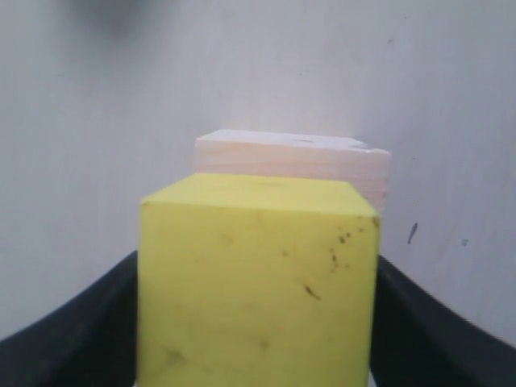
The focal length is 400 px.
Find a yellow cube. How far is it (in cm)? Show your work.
Location: (256, 265)
Opposite edges: (138, 279), (374, 281)
Span in the image = √((374 − 138)² + (281 − 279)²) = 236 px
Actual span ≈ 5.7 cm
Depth = focal length × actual span ÷ span in the image = 400 × 5.7 ÷ 236 = 9.7 cm
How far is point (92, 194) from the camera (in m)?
0.248
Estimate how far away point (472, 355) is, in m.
0.068
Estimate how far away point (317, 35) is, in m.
0.228
